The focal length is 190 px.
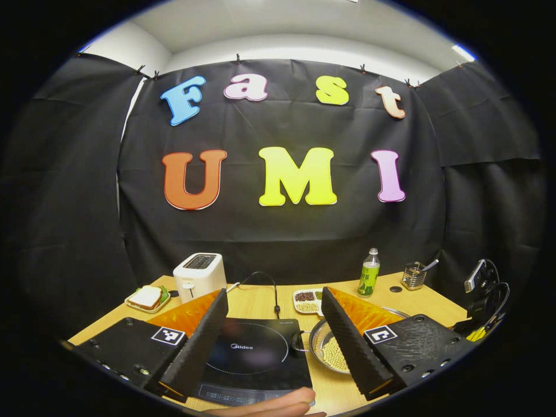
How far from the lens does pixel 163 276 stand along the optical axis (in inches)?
26.39

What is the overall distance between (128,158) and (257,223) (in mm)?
773

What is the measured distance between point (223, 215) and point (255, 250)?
8.71 inches

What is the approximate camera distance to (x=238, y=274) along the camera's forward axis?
2.550 feet

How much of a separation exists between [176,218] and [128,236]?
29.6cm

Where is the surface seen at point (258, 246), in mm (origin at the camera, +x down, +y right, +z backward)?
(186, -84, -783)

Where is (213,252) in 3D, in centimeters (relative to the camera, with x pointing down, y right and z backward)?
(22.3, -28.7, -76.6)

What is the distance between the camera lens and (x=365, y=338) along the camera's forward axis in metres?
0.062

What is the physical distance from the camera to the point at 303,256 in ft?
2.581

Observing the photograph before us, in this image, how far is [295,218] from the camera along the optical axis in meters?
0.794

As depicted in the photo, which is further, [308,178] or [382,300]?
[308,178]

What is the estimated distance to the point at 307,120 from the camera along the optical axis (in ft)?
2.616

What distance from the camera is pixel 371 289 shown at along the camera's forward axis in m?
0.508

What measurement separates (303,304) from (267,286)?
19.7 cm

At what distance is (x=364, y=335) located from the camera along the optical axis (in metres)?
0.064

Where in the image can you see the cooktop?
(251, 353)

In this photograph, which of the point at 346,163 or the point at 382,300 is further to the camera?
the point at 346,163

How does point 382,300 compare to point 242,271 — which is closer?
point 382,300
